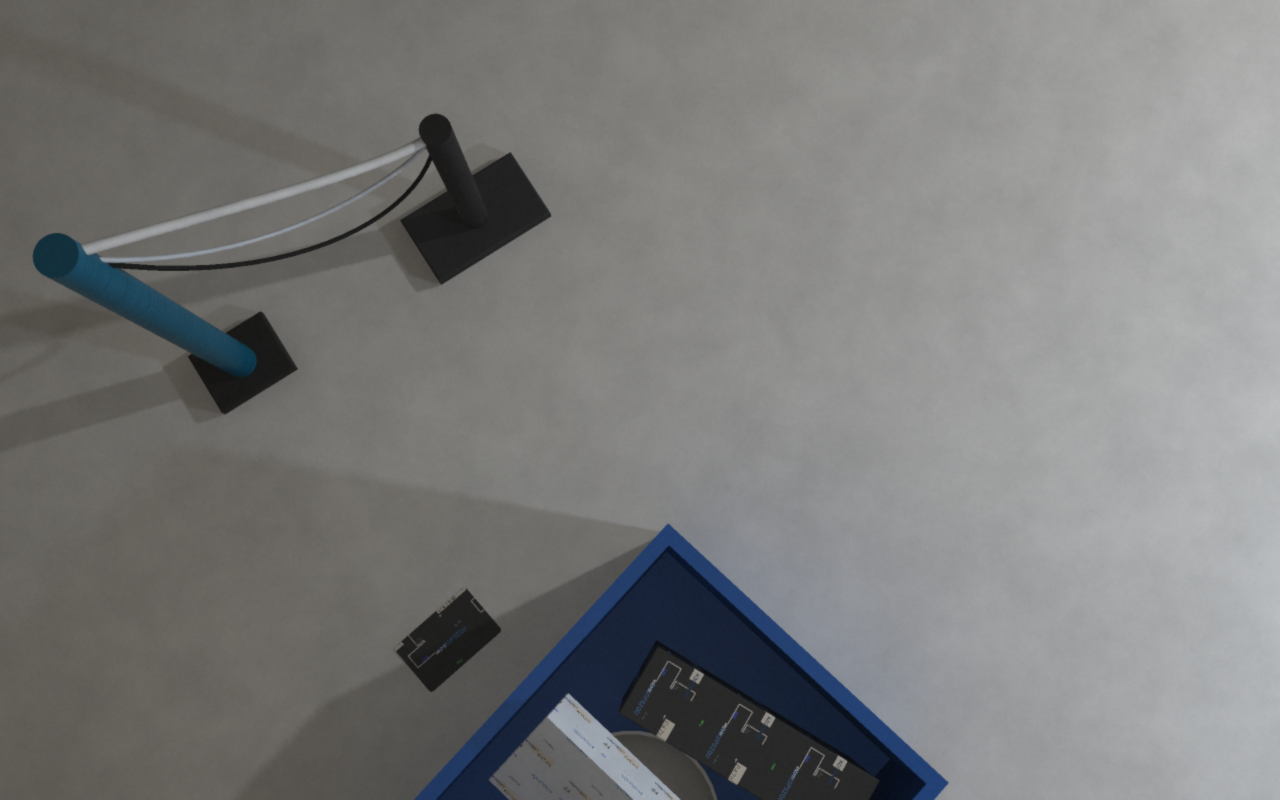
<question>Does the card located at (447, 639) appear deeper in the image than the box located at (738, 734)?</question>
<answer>yes</answer>
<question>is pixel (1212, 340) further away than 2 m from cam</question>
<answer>no</answer>
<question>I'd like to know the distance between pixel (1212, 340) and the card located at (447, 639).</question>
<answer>about 0.77 m</answer>
